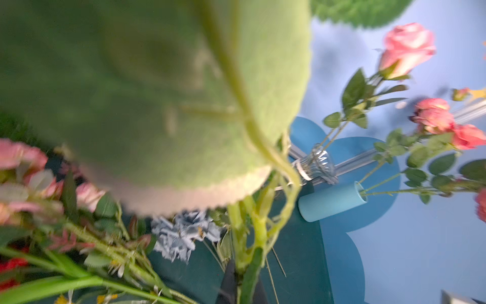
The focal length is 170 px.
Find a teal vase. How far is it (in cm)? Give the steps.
Location: (338, 198)
Edges: (299, 212), (361, 191)
Size in the image = sqrt((361 - 299)^2 + (212 - 191)^2) = 65 px
Actual size: about 20.8 cm
Distance from the camera = focal length * actual size / size in the image = 170 * 20.8 / 65 = 54.4 cm
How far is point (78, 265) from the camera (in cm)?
23.0
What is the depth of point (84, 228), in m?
0.235
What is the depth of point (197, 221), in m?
0.311
